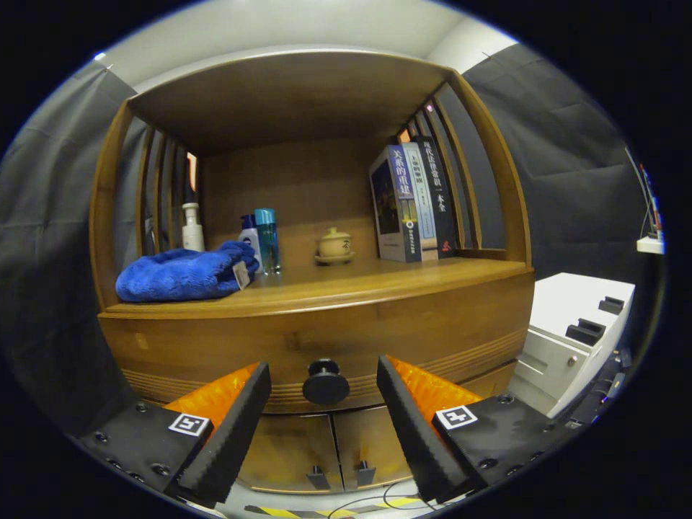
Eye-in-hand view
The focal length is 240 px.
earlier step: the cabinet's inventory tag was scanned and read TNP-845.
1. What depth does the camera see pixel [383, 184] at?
About 45.0 cm.
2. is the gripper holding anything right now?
no, it's open and empty
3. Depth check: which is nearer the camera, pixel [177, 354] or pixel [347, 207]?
Pixel [177, 354].
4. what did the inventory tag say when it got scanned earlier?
the inventory tag read TNP-845.
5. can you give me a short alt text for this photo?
robot gripper facing a wooden cabinet
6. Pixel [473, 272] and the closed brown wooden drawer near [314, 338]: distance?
About 19.9 cm.
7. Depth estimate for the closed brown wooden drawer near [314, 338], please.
About 20.7 cm.
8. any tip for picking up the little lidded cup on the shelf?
go gently and keep the lid steady
